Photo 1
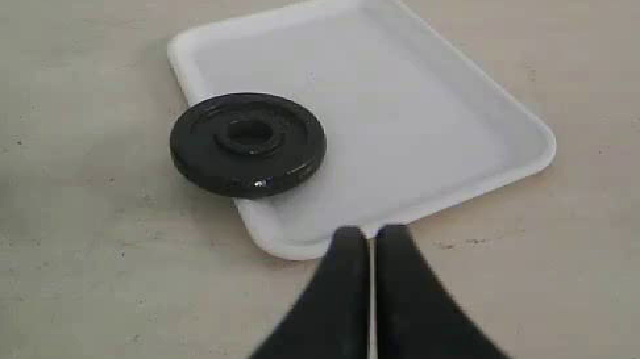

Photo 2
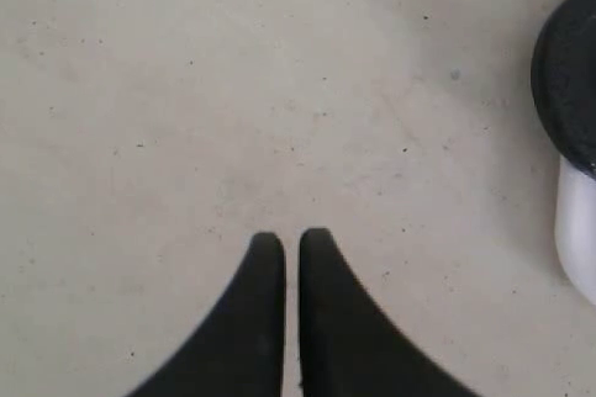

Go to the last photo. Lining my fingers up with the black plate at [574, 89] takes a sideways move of 11.7 cm right.
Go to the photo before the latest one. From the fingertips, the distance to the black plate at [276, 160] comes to 26.4 cm.
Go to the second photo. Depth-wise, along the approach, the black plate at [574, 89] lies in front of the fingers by 13.3 cm.
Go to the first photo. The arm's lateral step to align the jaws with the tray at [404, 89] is 2.6 cm right.
